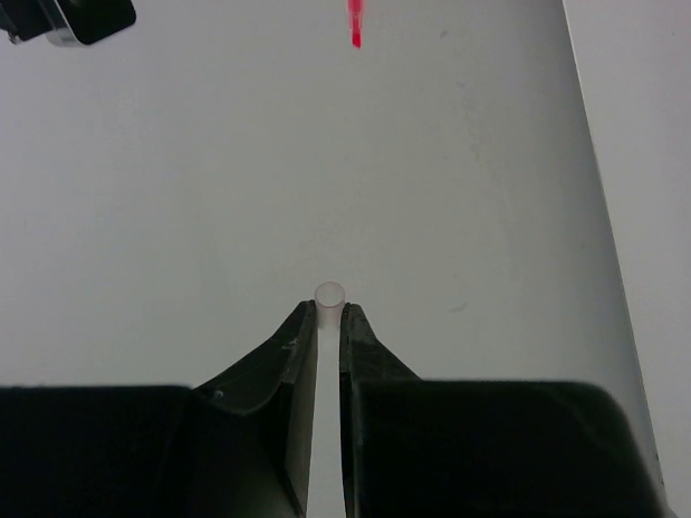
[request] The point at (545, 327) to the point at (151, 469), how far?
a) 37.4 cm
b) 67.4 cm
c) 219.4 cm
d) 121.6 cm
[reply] b)
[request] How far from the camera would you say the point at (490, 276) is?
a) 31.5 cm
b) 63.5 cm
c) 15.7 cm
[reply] b)
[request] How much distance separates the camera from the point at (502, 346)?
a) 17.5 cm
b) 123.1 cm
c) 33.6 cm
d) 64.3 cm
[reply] d)
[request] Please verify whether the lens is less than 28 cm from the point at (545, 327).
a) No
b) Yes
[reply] a)
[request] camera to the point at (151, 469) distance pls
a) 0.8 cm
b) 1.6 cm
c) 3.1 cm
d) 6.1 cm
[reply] c)
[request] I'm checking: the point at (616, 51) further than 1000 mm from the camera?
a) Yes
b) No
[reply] b)
